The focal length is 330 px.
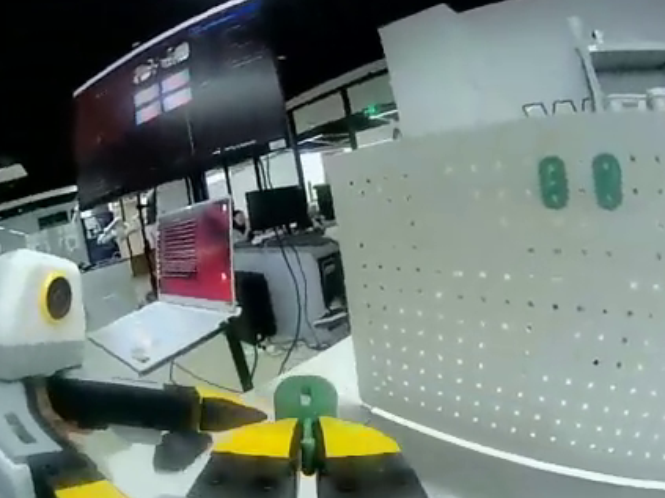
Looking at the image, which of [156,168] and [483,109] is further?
[483,109]

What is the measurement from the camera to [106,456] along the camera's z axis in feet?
1.167

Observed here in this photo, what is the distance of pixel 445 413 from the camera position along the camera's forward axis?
0.367 m

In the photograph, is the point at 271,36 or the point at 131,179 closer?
the point at 271,36

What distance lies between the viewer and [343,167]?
402 mm

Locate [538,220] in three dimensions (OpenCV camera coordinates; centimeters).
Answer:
(18.4, -2.7, 25.4)

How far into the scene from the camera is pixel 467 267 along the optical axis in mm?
316

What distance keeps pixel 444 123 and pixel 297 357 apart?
88.34 inches

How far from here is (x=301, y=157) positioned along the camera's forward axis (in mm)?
4793

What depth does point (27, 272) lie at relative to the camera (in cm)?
10.5

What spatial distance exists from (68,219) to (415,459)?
6120mm

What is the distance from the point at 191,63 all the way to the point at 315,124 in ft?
13.449

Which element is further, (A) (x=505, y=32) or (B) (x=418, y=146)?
(A) (x=505, y=32)

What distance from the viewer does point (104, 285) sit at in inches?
140.23

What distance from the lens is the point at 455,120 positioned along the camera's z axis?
2530 mm

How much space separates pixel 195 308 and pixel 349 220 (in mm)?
505

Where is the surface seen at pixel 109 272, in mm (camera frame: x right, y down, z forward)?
(-2894, 285, 3619)
